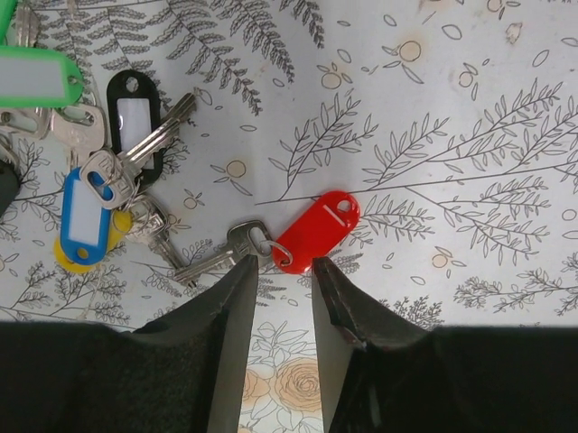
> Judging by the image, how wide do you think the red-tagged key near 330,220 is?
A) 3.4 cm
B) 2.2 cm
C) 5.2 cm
B
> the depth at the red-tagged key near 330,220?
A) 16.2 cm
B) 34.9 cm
A
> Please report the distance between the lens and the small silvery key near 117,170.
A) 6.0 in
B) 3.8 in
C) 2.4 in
A
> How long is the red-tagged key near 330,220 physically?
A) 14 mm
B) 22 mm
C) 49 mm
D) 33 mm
C
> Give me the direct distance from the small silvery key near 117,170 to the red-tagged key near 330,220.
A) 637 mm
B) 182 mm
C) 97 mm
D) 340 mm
C
